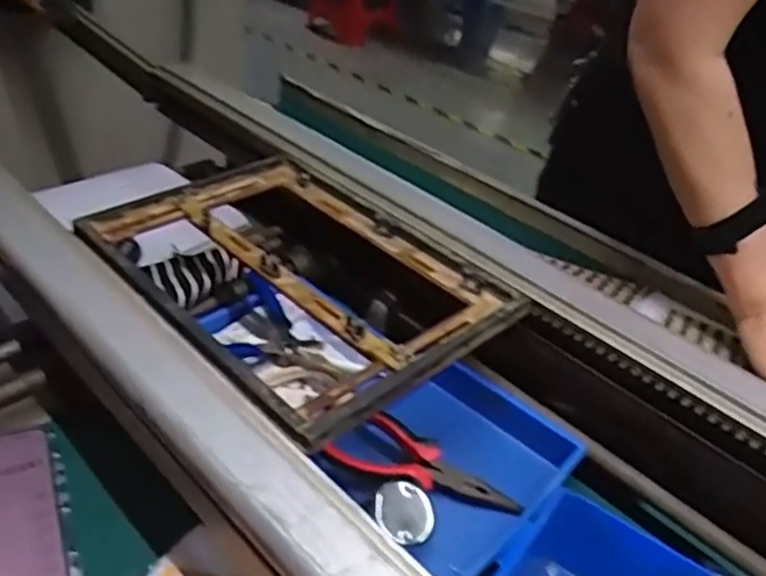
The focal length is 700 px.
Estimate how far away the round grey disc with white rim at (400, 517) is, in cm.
45.0
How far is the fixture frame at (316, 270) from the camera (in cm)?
54.1
